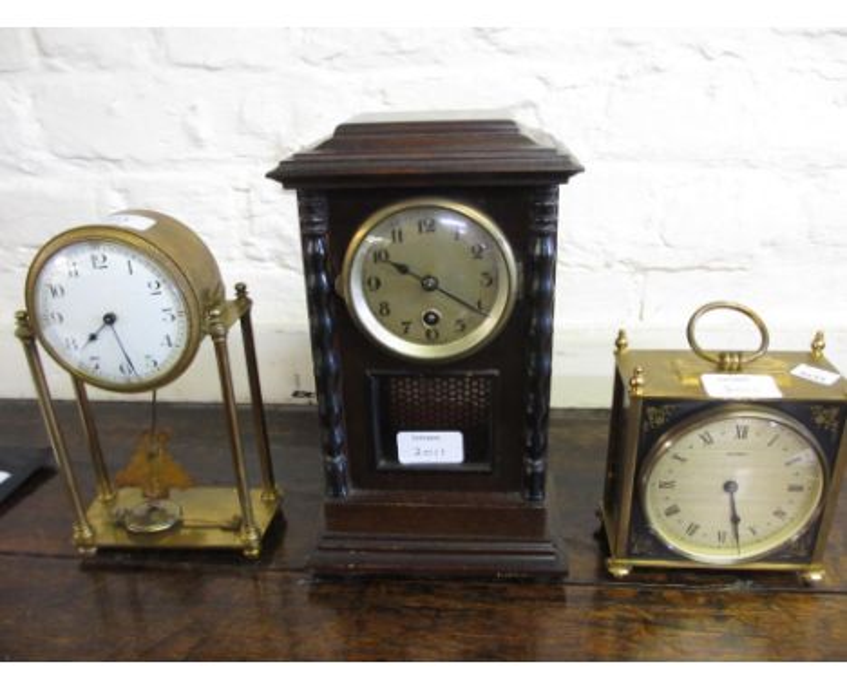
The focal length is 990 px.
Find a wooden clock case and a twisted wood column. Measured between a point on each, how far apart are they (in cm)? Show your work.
Wooden clock case: pixel (435, 393), depth ≈ 61.9 cm
Twisted wood column: pixel (538, 339), depth ≈ 57.6 cm
Offset across the image ≈ 6.8 cm
Depth offset = 61.9 - 57.6 = 4.3 cm
Straight-line distance = sqrt(offset across the image^2 + depth offset^2) = sqrt(6.8^2 + 4.3^2) = 8.0 cm
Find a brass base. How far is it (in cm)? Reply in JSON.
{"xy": [630, 563], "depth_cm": 61.0}
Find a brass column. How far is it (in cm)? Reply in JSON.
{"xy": [234, 433], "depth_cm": 61.7}
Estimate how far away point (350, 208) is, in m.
0.561
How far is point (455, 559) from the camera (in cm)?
62.1
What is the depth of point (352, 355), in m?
0.597
